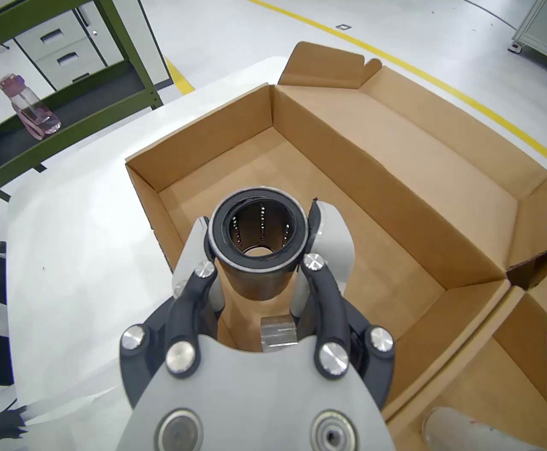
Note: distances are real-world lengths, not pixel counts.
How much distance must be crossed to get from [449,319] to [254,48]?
2136 mm

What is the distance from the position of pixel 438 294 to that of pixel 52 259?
46.9 centimetres

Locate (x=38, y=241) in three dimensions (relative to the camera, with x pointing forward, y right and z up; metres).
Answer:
(0.282, -0.331, -0.035)

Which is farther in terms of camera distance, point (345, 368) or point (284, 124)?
point (284, 124)

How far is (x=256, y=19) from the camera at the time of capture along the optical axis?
1.941 metres

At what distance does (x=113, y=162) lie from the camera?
0.333 metres

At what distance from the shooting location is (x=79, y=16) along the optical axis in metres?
1.013

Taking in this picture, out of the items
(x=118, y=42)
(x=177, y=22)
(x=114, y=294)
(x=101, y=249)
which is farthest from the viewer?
(x=177, y=22)

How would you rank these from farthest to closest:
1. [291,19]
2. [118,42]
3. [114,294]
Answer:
[291,19]
[118,42]
[114,294]

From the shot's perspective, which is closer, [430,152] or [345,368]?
[345,368]

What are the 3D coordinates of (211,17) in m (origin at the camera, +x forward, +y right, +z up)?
(2.109, -0.570, 2.201)

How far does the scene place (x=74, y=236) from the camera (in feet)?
0.914

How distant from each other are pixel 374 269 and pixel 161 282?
23.6cm

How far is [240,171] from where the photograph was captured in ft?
0.939

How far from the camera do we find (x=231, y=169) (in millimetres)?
290

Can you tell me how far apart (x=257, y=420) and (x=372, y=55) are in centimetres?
200.8

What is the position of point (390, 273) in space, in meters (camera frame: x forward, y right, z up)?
(0.204, 0.130, -0.057)

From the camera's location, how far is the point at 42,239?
283 millimetres

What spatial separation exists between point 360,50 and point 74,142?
1.891 meters

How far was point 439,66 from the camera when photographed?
127.7cm

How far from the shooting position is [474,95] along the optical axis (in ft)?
3.677

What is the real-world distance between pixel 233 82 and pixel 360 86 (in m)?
0.237

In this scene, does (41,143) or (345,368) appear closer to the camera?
(345,368)
